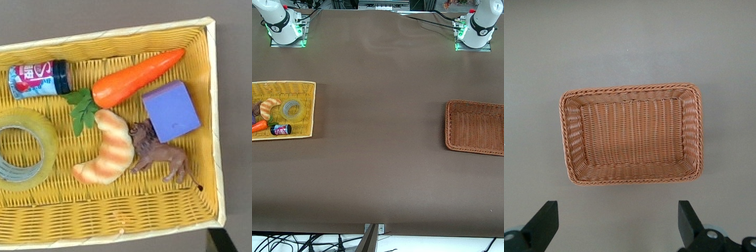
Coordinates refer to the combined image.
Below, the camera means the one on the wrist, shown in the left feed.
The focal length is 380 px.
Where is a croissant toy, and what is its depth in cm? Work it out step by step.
Location: (107, 148)
Opposite edges: (94, 183), (122, 118)
Span in pixels = sqrt((122 - 94)**2 + (183 - 118)**2) = 71 px
Physical span ~ 10.5 cm
Depth = focal length * physical span / span in pixels = 380 * 10.5 / 71 = 56.2 cm
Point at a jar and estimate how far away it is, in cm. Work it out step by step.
Location: (39, 79)
Opposite edges: (8, 83), (68, 76)
Span in pixels = sqrt((68 - 8)**2 + (83 - 76)**2) = 60 px
Physical span ~ 8.0 cm
Depth = focal length * physical span / span in pixels = 380 * 8.0 / 60 = 50.7 cm
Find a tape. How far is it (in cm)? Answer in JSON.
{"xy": [16, 148], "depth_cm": 57.5}
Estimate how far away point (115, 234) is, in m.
0.537
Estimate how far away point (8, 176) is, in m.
0.540
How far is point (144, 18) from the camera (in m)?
0.538
